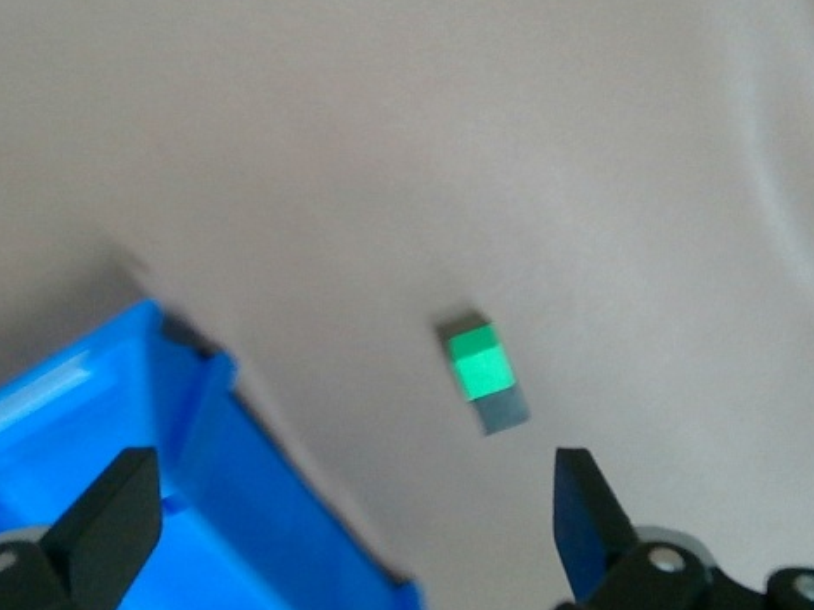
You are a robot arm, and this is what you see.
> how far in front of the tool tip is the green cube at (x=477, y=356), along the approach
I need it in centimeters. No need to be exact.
approx. 33 cm
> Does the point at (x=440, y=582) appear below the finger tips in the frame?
yes
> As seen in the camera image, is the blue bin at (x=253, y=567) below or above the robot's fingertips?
below
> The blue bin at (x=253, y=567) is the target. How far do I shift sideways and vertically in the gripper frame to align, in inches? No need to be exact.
left by 3 in; down by 5 in
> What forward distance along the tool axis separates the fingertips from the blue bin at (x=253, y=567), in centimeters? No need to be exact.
approx. 19 cm
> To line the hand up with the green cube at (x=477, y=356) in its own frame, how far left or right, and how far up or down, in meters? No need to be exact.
right by 0.07 m; down by 0.05 m
